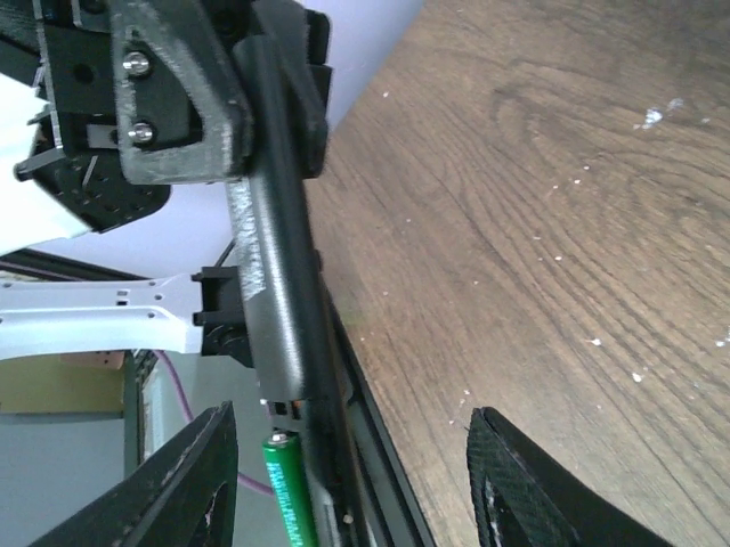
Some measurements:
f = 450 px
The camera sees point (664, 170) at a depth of 11.7 inches.
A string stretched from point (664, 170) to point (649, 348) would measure 4.8 inches.
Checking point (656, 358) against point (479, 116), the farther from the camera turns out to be point (479, 116).
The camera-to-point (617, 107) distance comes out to 13.1 inches.
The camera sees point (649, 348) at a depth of 10.9 inches.
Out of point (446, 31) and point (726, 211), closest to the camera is point (726, 211).
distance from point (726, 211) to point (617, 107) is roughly 4.4 inches
